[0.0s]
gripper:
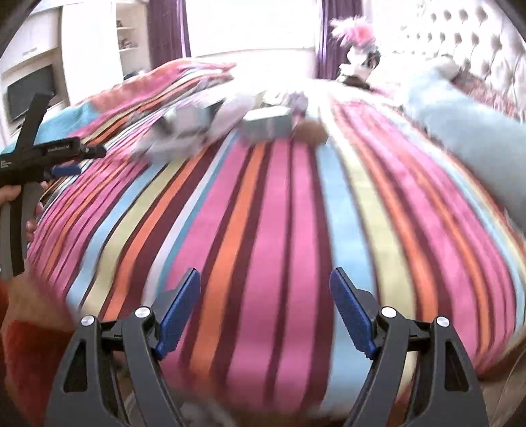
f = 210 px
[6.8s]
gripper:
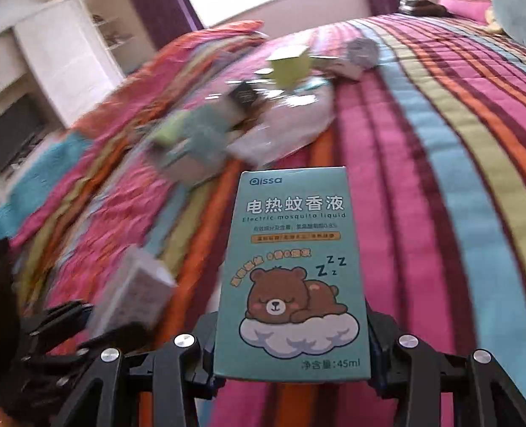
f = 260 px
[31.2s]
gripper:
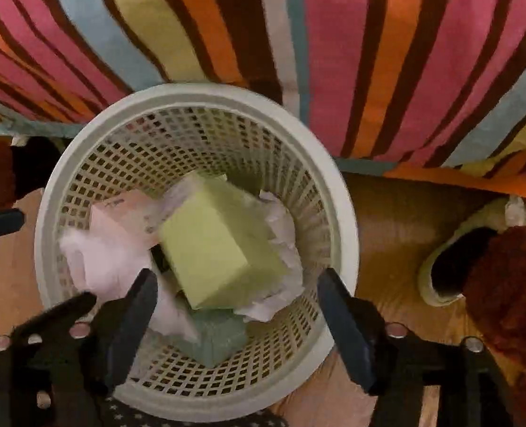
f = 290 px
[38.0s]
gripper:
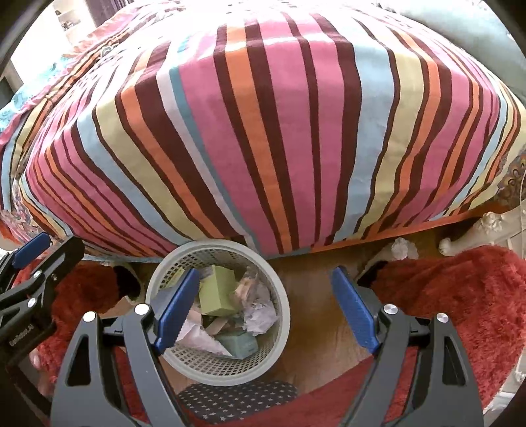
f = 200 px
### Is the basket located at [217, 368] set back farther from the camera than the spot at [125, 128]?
yes

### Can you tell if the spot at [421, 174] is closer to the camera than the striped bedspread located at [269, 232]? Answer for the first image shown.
no

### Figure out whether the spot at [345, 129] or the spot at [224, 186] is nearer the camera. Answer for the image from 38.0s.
Weighing the spot at [224, 186] against the spot at [345, 129] for camera distance, the nearer is the spot at [345, 129].

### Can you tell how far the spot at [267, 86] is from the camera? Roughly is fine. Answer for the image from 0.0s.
The scene depth at the spot at [267, 86] is 893 mm.

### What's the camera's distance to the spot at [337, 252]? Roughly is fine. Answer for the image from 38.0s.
Relative to the camera, the spot at [337, 252] sits at a depth of 487 mm.

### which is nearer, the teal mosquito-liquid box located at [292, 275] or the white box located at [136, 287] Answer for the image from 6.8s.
Out of the teal mosquito-liquid box located at [292, 275] and the white box located at [136, 287], closest to the camera is the teal mosquito-liquid box.

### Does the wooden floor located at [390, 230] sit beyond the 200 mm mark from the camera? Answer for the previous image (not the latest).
yes

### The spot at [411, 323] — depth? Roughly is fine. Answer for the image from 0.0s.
The camera is separated from the spot at [411, 323] by 63 mm.

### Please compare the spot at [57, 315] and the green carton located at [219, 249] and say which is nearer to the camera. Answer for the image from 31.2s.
Of the spot at [57, 315] and the green carton located at [219, 249], the shallower in depth is the spot at [57, 315].

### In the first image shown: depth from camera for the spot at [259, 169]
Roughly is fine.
From the lens, the spot at [259, 169] is about 268 mm away.

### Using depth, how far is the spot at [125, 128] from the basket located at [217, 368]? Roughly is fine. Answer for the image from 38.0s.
Taking depth into account, the spot at [125, 128] and the basket located at [217, 368] are 363 mm apart.

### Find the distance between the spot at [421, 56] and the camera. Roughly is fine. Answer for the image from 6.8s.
Relative to the camera, the spot at [421, 56] sits at a depth of 323 mm.

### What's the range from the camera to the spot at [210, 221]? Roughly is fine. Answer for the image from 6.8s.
The z-distance from the camera to the spot at [210, 221] is 232 mm.

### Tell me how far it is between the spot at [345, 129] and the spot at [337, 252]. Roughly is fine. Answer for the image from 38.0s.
The real-world distance between the spot at [345, 129] and the spot at [337, 252] is approximately 387 mm.

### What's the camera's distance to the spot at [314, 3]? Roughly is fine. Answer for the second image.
Along the camera's viewing axis, the spot at [314, 3] is 1879 mm out.

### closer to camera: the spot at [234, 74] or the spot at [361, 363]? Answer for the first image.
In the comparison between the spot at [234, 74] and the spot at [361, 363], the closer to the camera is the spot at [361, 363].

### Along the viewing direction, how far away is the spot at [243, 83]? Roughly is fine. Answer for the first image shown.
The distance between the lens and the spot at [243, 83] is 1073 mm.

